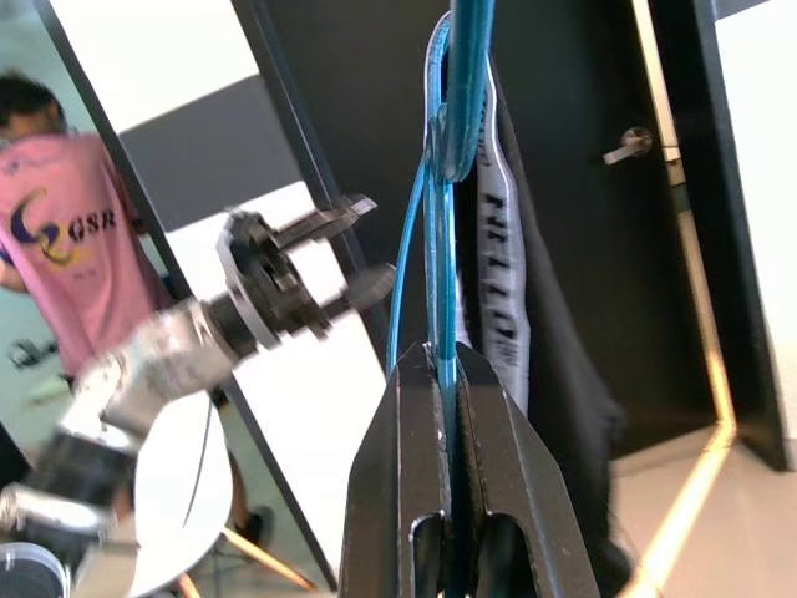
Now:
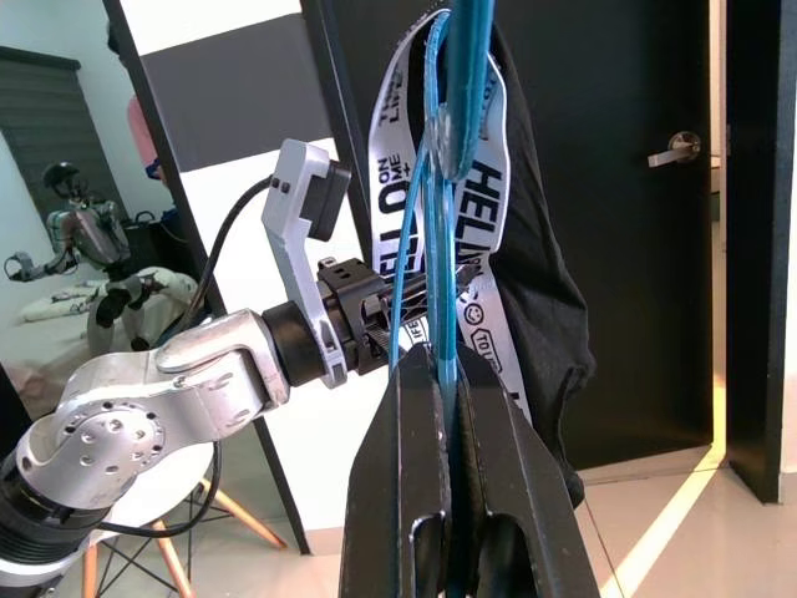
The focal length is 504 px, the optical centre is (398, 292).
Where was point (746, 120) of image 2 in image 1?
[687, 108]
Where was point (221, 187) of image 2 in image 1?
[205, 243]
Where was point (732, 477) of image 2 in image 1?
[746, 452]
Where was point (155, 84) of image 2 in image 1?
[132, 156]
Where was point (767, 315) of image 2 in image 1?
[743, 287]
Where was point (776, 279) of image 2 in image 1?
[744, 252]
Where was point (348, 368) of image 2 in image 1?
moved
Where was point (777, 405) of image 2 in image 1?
[770, 373]
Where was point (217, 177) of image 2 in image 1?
[201, 234]
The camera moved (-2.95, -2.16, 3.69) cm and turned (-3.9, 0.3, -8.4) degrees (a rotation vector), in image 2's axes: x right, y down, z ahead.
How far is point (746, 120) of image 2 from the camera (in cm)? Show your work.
Match in image 1: (687, 108)
Lens distortion: small
Corrected for the turn = (687, 108) rotated by (3.9, -0.3, 8.4) degrees = (717, 114)
Disparity in x = 717 - 746 = -29 px
Pixels from centre = 717 - 398 = 319 px
Depth = (focal length × move right - pixels from centre × move ahead) / disparity = (504 × (-2.95) - 319 × 3.69) / (-29) = (-1486.8 - 1177.11) / (-29) = -2663.91 / (-29) = 91.9 cm
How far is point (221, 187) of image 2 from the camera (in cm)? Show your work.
Match in image 1: (205, 243)
Lens distortion: small
Corrected for the turn = (205, 243) rotated by (3.9, -0.3, 8.4) degrees = (212, 180)
Disparity in x = 212 - 221 = -9 px, too small to triangulate
Depth by eye ≈ 96.9 cm
